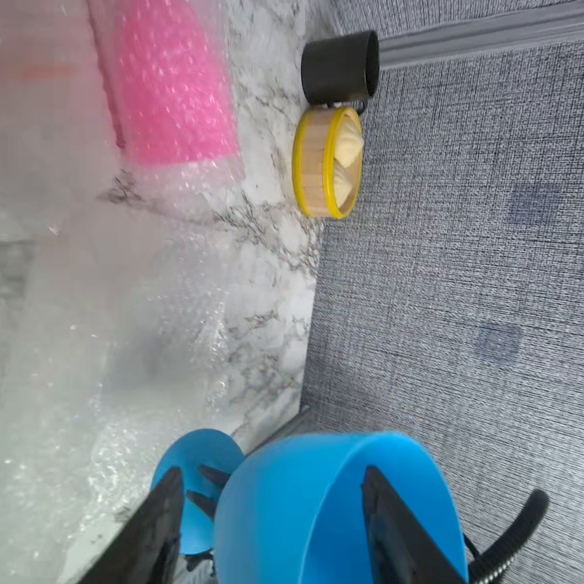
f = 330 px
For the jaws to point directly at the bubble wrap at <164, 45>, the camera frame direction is up.
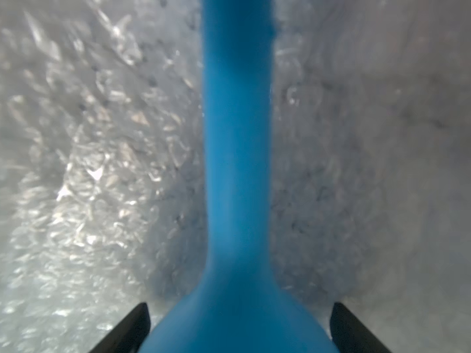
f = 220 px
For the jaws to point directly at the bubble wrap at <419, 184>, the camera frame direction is up.
